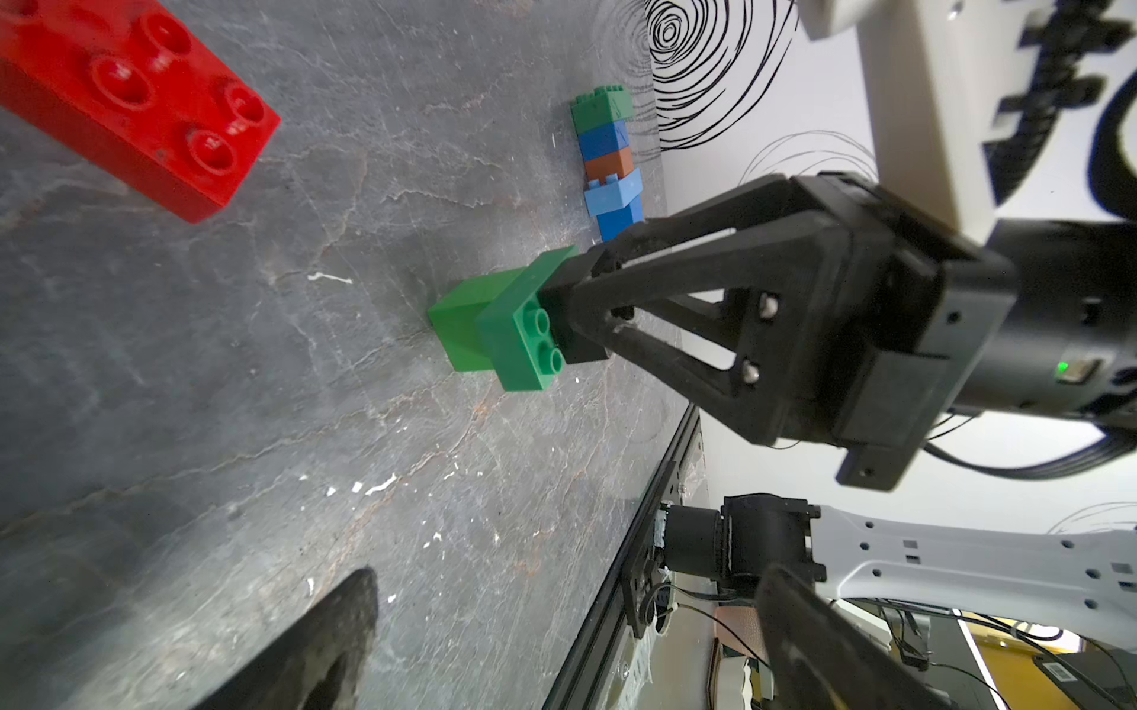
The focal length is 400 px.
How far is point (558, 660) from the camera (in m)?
0.257
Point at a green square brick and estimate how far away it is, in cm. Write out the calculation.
Pixel: (511, 323)
Opposite edges: (513, 391), (527, 267)
Size in pixels = sqrt((527 - 513)^2 + (391 - 267)^2) = 125 px
Actual size ≈ 4.8 cm
Depth = focal length * actual size / size in pixels = 400 * 4.8 / 125 = 15.4 cm
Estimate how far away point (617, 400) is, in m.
0.372
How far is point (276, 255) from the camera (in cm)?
12.4
